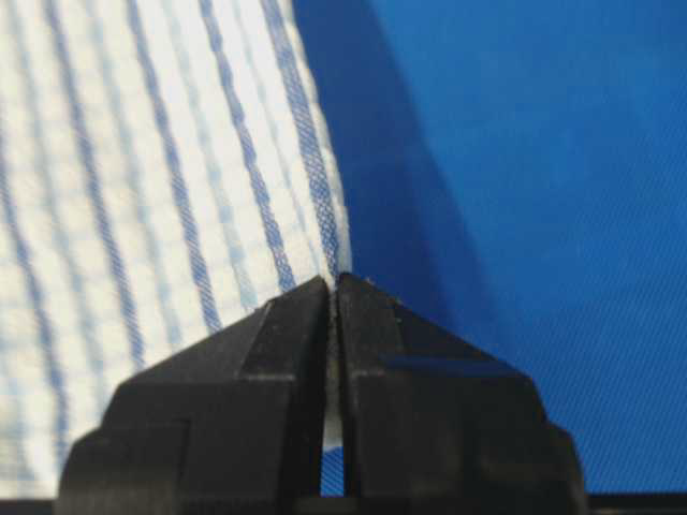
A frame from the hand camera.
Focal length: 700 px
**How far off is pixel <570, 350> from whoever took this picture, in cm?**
Along the camera's viewing axis, pixel <570, 350> is 19.5 cm out.

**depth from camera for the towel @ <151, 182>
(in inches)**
Relative to the camera, the towel @ <151, 182> sits at a depth of 7.5 in.

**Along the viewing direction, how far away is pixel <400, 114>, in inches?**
From where the picture was taken, pixel <400, 114> is about 8.5 in away.

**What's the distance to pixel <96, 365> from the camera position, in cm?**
Pixel <96, 365> appears at a camera distance of 18.7 cm.

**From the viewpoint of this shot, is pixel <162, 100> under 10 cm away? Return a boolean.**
False

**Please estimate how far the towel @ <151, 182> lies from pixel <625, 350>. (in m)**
The towel @ <151, 182> and pixel <625, 350> sit about 0.139 m from each other.

